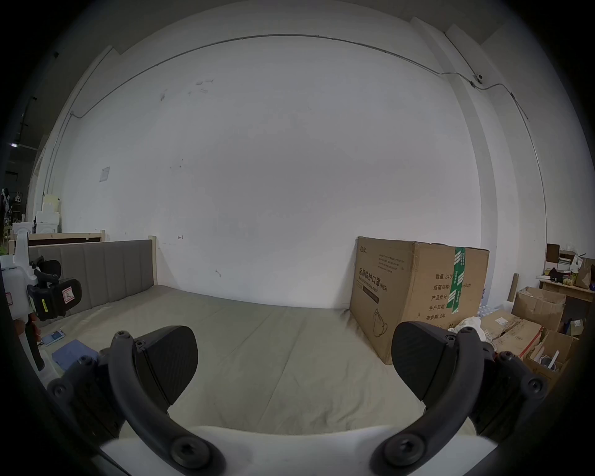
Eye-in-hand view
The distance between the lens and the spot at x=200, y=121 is 110 centimeters.
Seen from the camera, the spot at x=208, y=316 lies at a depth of 82 centimeters.
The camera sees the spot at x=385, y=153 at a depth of 111 centimeters.
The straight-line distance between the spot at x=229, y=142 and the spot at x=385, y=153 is 115 centimeters.
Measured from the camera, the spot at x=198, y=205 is 112 centimeters away.
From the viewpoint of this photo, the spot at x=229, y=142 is 111 centimeters away.
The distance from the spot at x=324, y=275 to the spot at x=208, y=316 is 76 centimeters.
